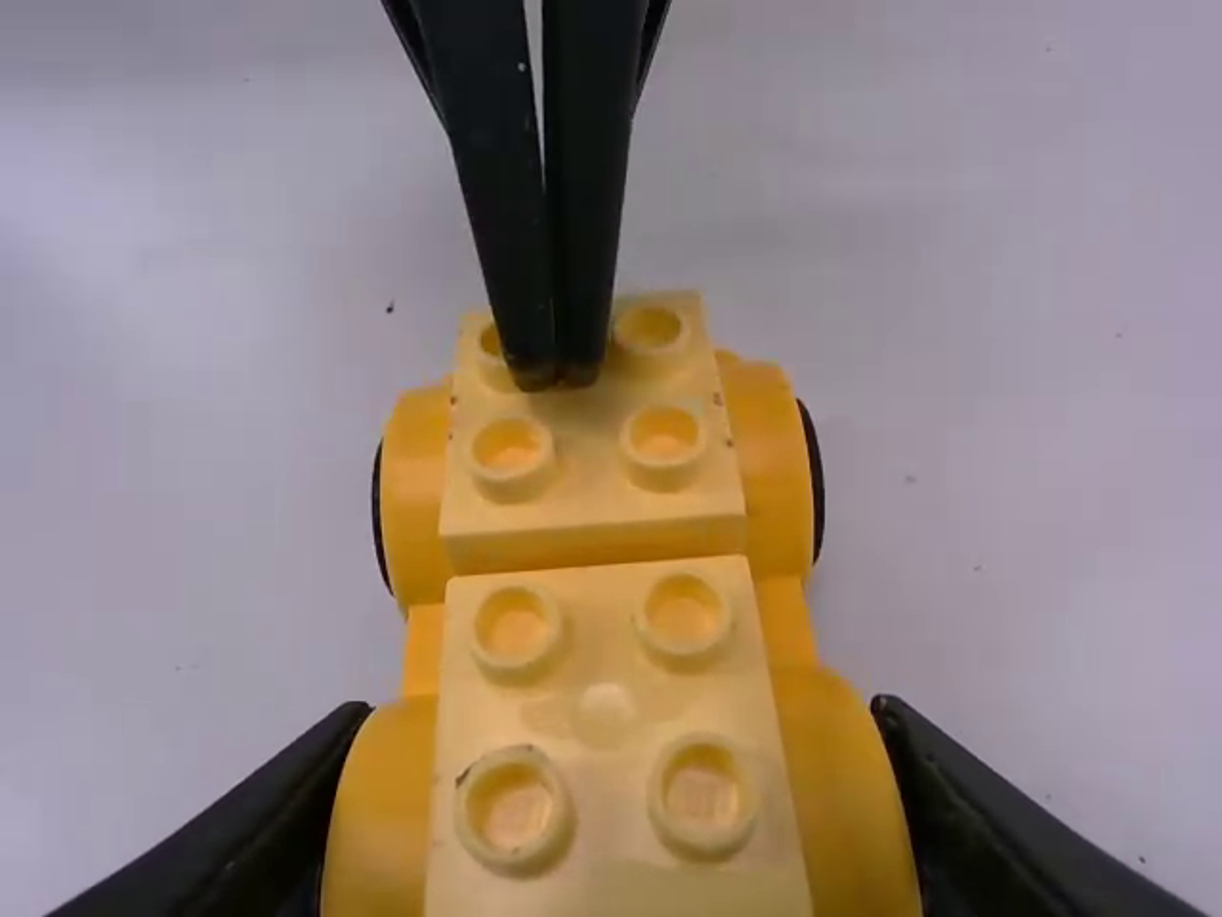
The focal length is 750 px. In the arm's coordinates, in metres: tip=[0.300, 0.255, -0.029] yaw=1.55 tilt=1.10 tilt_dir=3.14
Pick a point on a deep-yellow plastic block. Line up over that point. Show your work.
Deep-yellow plastic block: pixel (617, 469)
Where the gripper would land: (618, 742)
Gap right in the picture ≈ 0.002 m
Gap up in the picture ≈ 0.018 m
Picture right, in the arm's axes = (cos(yaw), sin(yaw)) = (cos(1.55), sin(1.55)) = (0.021, 1.000)
Picture up, in the arm's axes = (-sin(yaw), cos(yaw)) = (-1.000, 0.021)
Move = gap right × picture right + gap up × picture up = 0.002 × (0.021, 1.000) + 0.018 × (-1.000, 0.021) = (-0.018, 0.002) m
New position = tip + move = (0.300, 0.255) + (-0.018, 0.002) = (0.282, 0.257) m
Length of the move = √((-0.018)² + 0.002²) = 0.018 m
Lined up to begin with (within 0.02 m)? 0.018 < 0.02, so yes
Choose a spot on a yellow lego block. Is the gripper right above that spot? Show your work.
Yellow lego block: pixel (613, 782)
Where the gripper would land: (618, 742)
Gap right in the picture ≈ 0.001 m
Gap up in the picture ≈ -0.012 m
Picture right, in the arm's axes = (cos(yaw), sin(yaw)) = (cos(1.55), sin(1.55)) = (0.021, 1.000)
Picture up, in the arm's axes = (-sin(yaw), cos(yaw)) = (-1.000, 0.021)
Move = gap right × picture right + gap up × picture up = 0.001 × (0.021, 1.000) + (-0.012) × (-1.000, 0.021) = (0.012, 0.001) m
New position = tip + move = (0.300, 0.255) + (0.012, 0.001) = (0.312, 0.256) m
Length of the move = √(0.012² + 0.001²) = 0.012 m
Lined up (within 0.02 m)? 0.012 < 0.02, so yes
